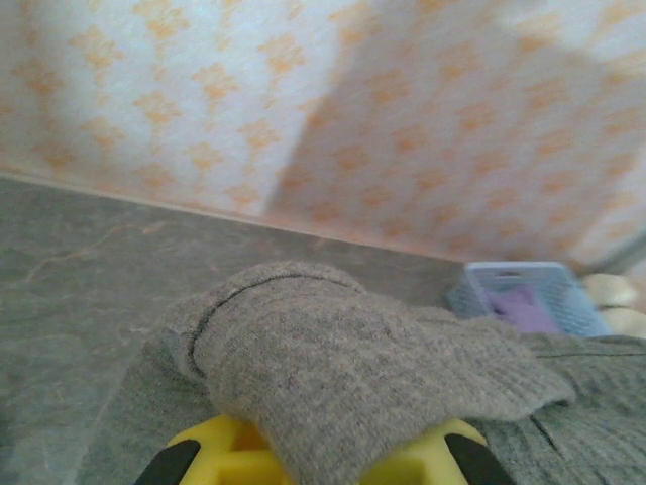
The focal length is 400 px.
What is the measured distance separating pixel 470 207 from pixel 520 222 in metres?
0.117

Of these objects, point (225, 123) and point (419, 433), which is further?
point (225, 123)

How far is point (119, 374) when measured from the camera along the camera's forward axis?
0.471 m

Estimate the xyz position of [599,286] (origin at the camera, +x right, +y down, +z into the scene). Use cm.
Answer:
(55.3, 8.4, 77.4)

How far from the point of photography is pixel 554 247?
2.626 feet

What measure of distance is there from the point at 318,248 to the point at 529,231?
41.4 cm

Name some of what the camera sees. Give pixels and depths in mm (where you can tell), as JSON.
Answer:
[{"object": "lavender T-shirt", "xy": [522, 306], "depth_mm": 746}, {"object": "grey cloth", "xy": [342, 365]}]

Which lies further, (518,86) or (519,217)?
(519,217)

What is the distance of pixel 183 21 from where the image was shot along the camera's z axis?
17.75 inches

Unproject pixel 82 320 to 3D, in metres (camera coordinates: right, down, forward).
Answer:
(-0.295, 0.097, 0.493)

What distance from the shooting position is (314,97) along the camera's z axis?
20.90 inches

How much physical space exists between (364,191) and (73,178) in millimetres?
460

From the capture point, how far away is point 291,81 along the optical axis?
20.15 inches

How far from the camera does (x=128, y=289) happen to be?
0.537 meters

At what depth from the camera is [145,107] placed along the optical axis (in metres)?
0.533

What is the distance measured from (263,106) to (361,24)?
162 mm

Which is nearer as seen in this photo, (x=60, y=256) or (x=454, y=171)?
(x=60, y=256)

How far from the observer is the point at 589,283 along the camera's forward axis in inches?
31.22
